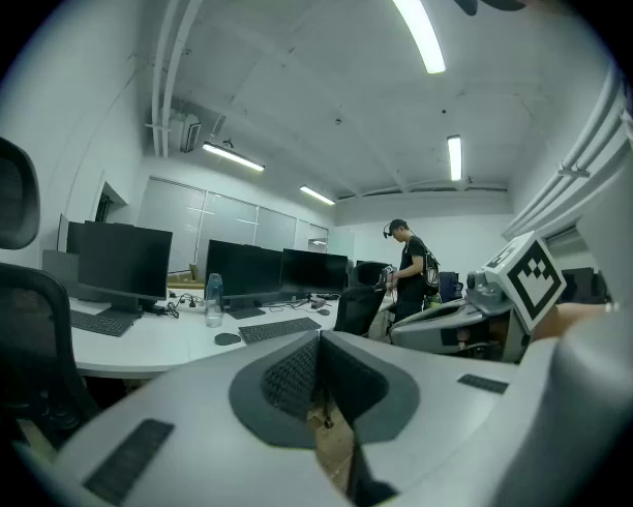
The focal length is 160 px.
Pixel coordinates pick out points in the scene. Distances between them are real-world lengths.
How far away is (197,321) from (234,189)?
125.49 inches

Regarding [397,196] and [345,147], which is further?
[397,196]

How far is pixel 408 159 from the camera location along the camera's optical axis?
280.0 cm

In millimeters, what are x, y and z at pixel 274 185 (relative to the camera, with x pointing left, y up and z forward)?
(1068, 1737, 3742)

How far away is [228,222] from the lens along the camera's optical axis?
2.99 metres

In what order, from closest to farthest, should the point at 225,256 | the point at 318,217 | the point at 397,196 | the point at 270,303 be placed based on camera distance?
the point at 225,256 < the point at 270,303 < the point at 397,196 < the point at 318,217

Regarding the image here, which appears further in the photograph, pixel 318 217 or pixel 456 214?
pixel 318 217

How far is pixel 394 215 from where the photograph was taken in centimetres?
399.6

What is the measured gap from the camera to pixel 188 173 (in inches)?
93.05

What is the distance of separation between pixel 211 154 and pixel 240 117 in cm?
110.1

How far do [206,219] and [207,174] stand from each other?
96.4cm

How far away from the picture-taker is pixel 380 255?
13.354 ft

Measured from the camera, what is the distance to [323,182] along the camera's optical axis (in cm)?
446.1

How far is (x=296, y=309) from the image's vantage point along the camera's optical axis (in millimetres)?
1134

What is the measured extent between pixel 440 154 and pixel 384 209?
2076 millimetres

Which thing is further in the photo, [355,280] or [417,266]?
[417,266]

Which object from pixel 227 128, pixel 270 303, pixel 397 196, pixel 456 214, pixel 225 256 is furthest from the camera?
pixel 397 196

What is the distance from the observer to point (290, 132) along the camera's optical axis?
2.67 meters

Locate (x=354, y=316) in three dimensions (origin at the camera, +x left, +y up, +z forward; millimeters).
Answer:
(-232, -385, 905)

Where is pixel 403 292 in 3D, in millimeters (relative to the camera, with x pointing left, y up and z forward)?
(-817, -362, 1327)

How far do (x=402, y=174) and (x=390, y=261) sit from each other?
2229mm

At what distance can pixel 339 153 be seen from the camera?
311.0 centimetres

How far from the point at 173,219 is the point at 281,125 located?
2.69 m
